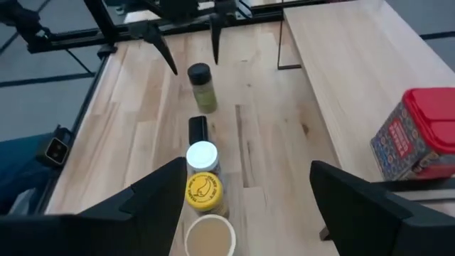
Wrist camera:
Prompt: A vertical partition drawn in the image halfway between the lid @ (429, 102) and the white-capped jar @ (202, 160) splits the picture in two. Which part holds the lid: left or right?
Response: Right.

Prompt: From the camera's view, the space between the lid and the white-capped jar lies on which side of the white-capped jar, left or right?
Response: Right.

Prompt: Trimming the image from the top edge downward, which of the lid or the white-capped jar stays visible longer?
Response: The white-capped jar.

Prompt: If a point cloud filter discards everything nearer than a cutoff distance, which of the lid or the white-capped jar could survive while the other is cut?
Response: The white-capped jar.

